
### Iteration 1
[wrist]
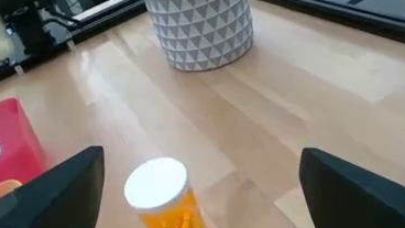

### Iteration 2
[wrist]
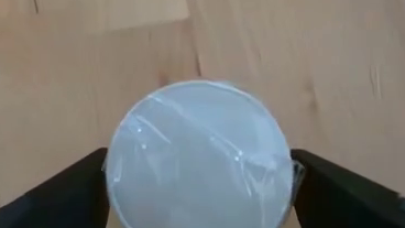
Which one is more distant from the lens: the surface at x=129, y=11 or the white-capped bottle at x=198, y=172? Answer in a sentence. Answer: Comparing how far the surface at x=129, y=11 and the white-capped bottle at x=198, y=172 are from the camera, the farther is the surface at x=129, y=11.
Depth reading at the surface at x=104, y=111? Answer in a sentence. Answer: Seen from the camera, the surface at x=104, y=111 lies at a depth of 14.9 centimetres.
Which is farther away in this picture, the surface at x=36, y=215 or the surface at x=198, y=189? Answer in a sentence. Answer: Of the surface at x=36, y=215 and the surface at x=198, y=189, the more remote from the camera is the surface at x=198, y=189.
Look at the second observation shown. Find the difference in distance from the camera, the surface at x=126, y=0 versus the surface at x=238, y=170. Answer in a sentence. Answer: The surface at x=126, y=0 sits deeper in the scene than the surface at x=238, y=170, by 6.7 centimetres.
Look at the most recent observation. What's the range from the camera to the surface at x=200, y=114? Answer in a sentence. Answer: In camera coordinates, the surface at x=200, y=114 has a depth of 8.8 centimetres.
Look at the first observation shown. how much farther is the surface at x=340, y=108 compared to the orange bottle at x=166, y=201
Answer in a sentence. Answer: Measured from the camera, the surface at x=340, y=108 sits behind the orange bottle at x=166, y=201 by 12.6 centimetres.
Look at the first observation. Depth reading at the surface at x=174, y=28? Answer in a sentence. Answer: Seen from the camera, the surface at x=174, y=28 lies at a depth of 44.9 centimetres.
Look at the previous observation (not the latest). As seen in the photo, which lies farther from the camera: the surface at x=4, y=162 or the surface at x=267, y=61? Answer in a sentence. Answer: Ranking the surface at x=4, y=162 and the surface at x=267, y=61 by depth, the farther comes out as the surface at x=267, y=61.
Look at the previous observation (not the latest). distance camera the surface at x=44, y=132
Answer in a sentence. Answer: The surface at x=44, y=132 appears at a camera distance of 45.9 centimetres.
